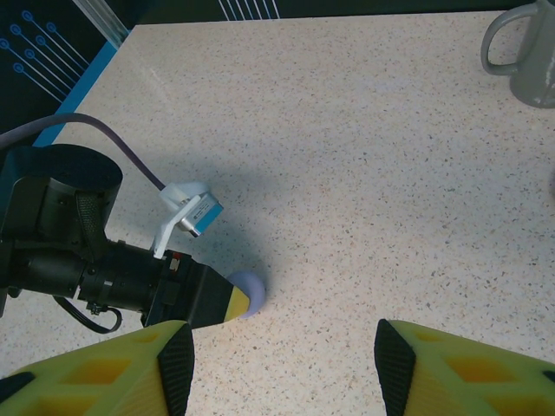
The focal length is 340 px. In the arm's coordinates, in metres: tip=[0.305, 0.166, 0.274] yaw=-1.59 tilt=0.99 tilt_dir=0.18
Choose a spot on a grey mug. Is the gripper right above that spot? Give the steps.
Grey mug: at (532, 71)
Going straight down, the gripper lands at: (369, 378)
Offset right in the picture ≈ 0.209 m
Offset up in the picture ≈ 0.280 m
Picture right, in the arm's axes = (cos(yaw), sin(yaw)) = (cos(-1.59), sin(-1.59)) = (-0.019, -1.000)
Picture up, in the arm's axes = (-sin(yaw), cos(yaw)) = (1.000, -0.019)
Move = offset right × picture right + offset up × picture up = 0.209 × (-0.019, -1.000) + 0.280 × (1.000, -0.019) = (0.276, -0.214) m
Goal = tip + move = (0.305, 0.166) + (0.276, -0.214) = (0.581, -0.048) m
Distance to move = √(0.276² + (-0.214)²) = 0.349 m
Lined up (within 0.02 m)? 0.349 ≥ 0.02, so no
